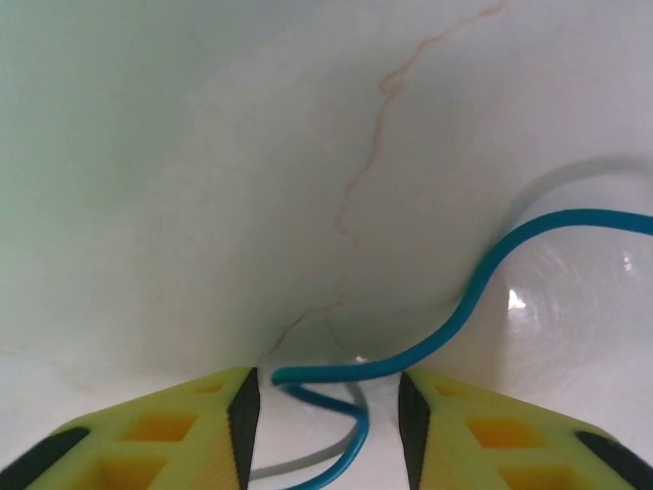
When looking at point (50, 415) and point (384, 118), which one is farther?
point (50, 415)

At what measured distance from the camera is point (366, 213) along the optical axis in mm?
81

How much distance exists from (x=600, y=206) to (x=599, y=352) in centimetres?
3.2

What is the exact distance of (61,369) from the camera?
10.4 centimetres

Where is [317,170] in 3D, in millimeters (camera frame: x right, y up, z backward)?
(-1, 15, -79)

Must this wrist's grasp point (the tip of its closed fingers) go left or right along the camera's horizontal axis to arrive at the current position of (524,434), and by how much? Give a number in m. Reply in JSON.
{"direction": "right", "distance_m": 0.032}

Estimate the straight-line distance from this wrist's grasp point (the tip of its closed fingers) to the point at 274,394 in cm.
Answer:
1.4

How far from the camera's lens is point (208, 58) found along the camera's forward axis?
7.5 centimetres

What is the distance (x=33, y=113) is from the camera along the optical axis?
83 mm

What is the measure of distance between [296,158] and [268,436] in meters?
0.071

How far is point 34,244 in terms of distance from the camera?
0.305 feet

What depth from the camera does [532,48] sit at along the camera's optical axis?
0.222 feet

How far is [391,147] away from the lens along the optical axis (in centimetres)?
7.6

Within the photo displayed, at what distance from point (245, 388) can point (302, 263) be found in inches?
1.10

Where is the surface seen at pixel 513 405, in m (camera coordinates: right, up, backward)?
(0.034, -0.029, -0.072)

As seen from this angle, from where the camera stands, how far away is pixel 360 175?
0.078m

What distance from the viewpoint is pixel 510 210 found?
7.7cm

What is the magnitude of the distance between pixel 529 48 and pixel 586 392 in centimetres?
7.2

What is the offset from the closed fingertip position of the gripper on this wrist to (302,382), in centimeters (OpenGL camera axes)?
(-0.7, 0.1, -0.1)

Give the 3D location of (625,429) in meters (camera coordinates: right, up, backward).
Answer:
(0.067, -0.041, -0.089)

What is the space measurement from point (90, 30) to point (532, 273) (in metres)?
0.099

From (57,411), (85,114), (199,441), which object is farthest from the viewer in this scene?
(57,411)

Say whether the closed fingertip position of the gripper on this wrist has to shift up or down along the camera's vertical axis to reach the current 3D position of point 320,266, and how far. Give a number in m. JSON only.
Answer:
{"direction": "up", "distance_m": 0.029}

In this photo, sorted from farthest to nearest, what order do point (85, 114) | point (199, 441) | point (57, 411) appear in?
point (57, 411) > point (85, 114) > point (199, 441)

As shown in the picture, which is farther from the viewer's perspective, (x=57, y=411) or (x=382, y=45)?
(x=57, y=411)

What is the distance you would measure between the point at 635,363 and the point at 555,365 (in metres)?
0.016
